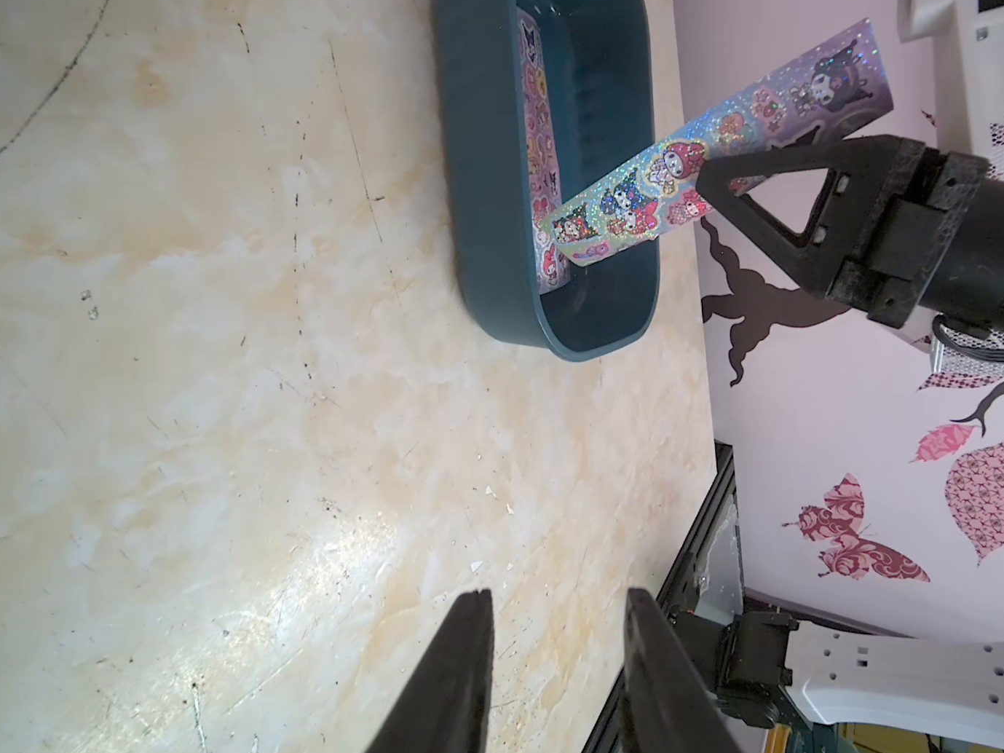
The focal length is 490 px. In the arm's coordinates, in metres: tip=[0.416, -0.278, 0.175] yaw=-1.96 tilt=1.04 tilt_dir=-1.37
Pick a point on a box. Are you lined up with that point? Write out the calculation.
Box: at (487, 153)
Where the gripper would land, going straight down: (212, 495)
Offset right in the image ≈ 0.105 m
Offset up in the image ≈ 0.147 m
Image right, in the arm's axes = (cos(yaw), sin(yaw)) = (cos(-1.96), sin(-1.96)) = (-0.379, -0.925)
Image up, in the arm's axes = (-sin(yaw), cos(yaw)) = (0.925, -0.379)
Move = offset right · image right + offset up · image up = 0.105 · (-0.379, -0.925) + 0.147 · (0.925, -0.379) = (0.096, -0.153) m
New position = tip + move = (0.416, -0.278) + (0.096, -0.153) = (0.512, -0.431) m
Distance to move = √(0.096² + (-0.153)²) = 0.181 m
Lined up (within 0.02 m)? 0.181 ≥ 0.02, so no
